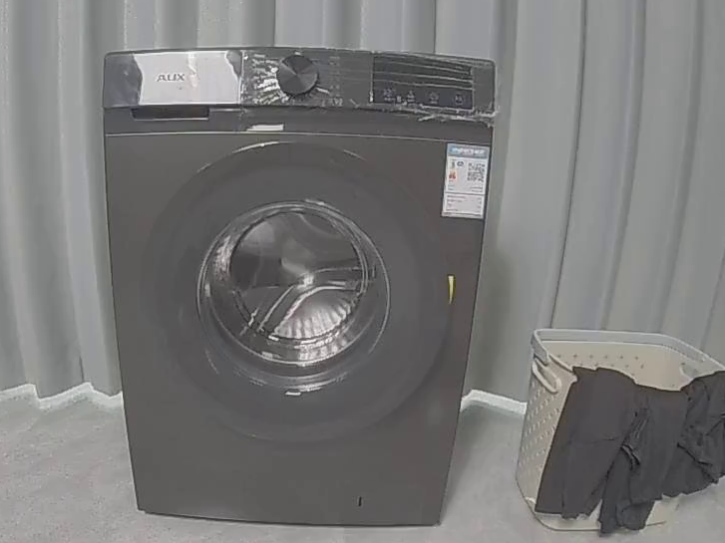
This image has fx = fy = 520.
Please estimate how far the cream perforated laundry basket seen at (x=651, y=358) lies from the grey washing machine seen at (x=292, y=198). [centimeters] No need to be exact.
91 cm
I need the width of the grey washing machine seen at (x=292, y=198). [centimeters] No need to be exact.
58 cm
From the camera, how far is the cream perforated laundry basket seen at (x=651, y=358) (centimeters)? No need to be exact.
104 cm
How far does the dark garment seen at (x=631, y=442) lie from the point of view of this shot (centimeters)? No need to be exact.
78 cm
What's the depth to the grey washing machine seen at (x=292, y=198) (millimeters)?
764 mm
